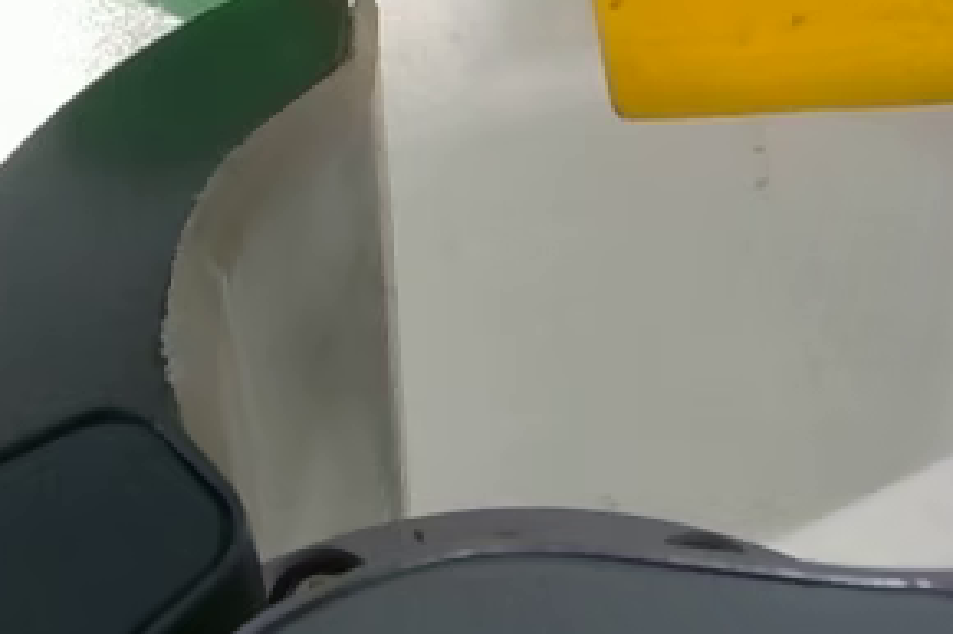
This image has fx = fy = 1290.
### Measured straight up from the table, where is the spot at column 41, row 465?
114 mm

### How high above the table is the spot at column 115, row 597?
120 mm

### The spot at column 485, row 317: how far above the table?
0 mm

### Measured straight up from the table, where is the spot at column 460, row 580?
117 mm

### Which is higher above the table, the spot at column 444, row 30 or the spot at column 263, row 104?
the spot at column 263, row 104

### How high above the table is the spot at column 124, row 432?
111 mm

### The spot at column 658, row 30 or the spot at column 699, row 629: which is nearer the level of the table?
the spot at column 658, row 30

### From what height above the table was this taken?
155 mm

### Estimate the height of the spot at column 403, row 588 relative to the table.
118 mm

